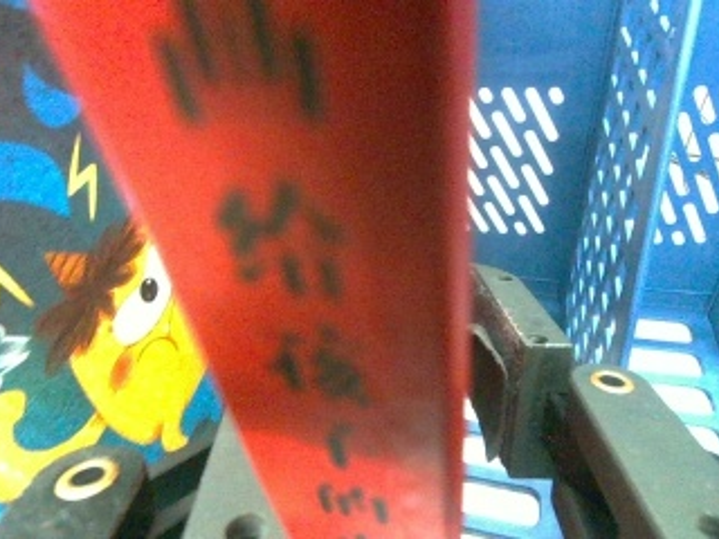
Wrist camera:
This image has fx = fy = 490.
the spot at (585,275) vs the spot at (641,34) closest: the spot at (641,34)
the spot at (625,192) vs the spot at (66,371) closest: the spot at (66,371)
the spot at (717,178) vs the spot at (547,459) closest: the spot at (547,459)
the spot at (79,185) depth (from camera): 13.4 cm
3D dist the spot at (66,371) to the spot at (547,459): 12.5 cm
